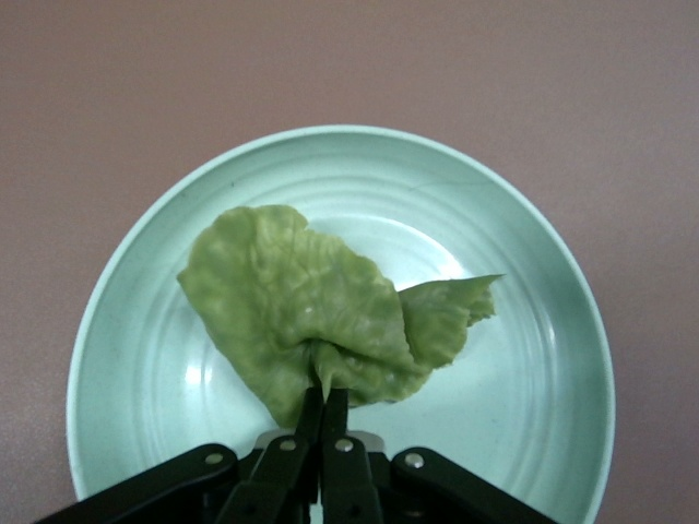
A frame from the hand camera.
Input: Work out how far the pale mint green plate seen at (524, 361) is from the spot at pixel (529, 95). Report lengths in cm.
Output: About 13.5cm.
Input: Distance of the spot at pixel (529, 95) from the lens (cm)?
Output: Its depth is about 21.6cm.
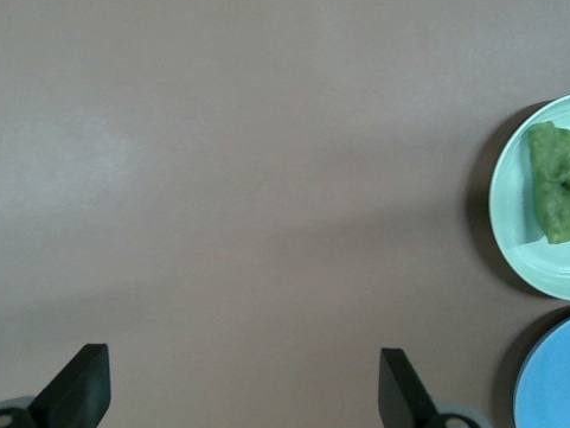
Input: Work out how far the spot at pixel (249, 397) is from the lettuce seen at (568, 180). Report lengths in cm.
Output: About 37.0cm.
Input: Distance of the lettuce seen at (568, 180) from the lens (cm)?
Output: Its depth is about 42.8cm.
